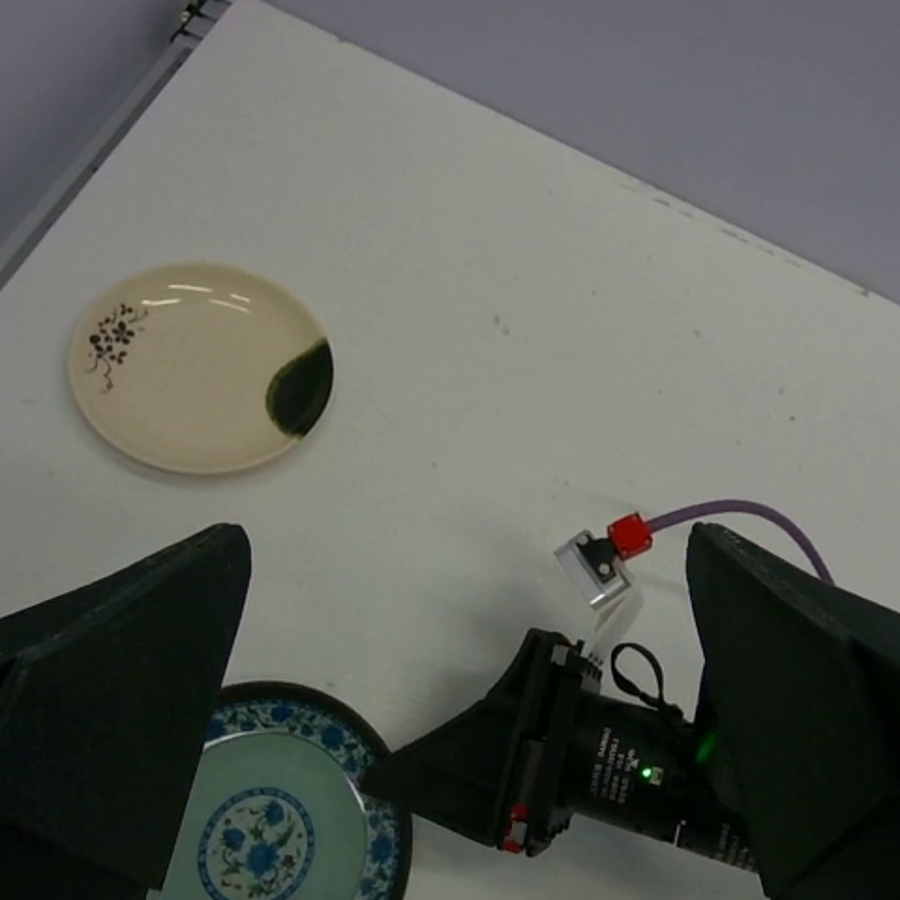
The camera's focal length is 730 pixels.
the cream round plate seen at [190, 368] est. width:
149 mm.
